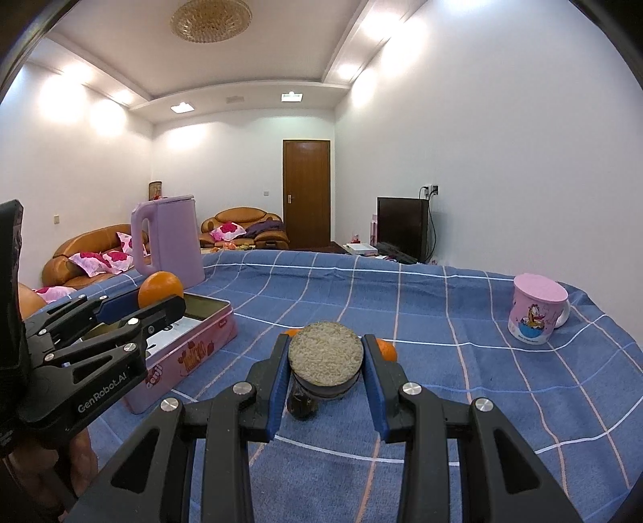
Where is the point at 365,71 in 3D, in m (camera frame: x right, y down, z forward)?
(0.538, -2.670, 2.355)

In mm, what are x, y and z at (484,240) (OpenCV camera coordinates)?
(893, -201, 1162)

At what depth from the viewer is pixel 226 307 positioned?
0.31 m

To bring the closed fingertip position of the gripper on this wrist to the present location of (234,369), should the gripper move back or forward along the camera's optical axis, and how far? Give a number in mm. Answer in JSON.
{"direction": "forward", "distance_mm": 127}

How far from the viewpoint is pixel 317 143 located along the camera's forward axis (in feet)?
13.52

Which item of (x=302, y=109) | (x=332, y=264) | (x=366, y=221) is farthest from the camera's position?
(x=302, y=109)

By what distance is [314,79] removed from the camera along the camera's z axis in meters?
2.87

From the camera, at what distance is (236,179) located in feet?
13.11

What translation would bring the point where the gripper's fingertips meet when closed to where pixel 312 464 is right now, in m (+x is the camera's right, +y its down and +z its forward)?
(-0.010, 0.106, 0.018)

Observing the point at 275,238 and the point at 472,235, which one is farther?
the point at 275,238

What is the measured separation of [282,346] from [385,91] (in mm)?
2801

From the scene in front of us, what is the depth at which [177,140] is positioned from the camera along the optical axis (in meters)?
3.51

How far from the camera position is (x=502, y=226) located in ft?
3.31

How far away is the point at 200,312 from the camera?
14.17 inches

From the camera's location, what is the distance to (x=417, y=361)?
26.8 cm

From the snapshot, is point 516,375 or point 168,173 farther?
point 168,173

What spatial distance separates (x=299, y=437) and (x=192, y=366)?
15.5 cm

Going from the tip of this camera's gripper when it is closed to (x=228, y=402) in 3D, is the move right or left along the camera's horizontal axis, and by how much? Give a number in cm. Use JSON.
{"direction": "left", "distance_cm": 3.2}

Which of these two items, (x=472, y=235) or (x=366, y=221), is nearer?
(x=472, y=235)

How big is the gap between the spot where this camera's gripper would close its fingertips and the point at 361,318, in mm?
264

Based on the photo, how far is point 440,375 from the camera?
237mm

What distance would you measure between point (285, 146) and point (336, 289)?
435.3 centimetres

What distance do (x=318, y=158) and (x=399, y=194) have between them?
2685 mm

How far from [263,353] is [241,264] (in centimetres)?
32.3

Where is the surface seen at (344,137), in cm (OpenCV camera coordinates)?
(32.4, -225.2, 353.8)

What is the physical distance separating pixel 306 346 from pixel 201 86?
4.27 meters

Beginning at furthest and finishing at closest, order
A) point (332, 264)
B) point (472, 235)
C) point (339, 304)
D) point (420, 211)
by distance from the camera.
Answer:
point (420, 211) → point (472, 235) → point (332, 264) → point (339, 304)
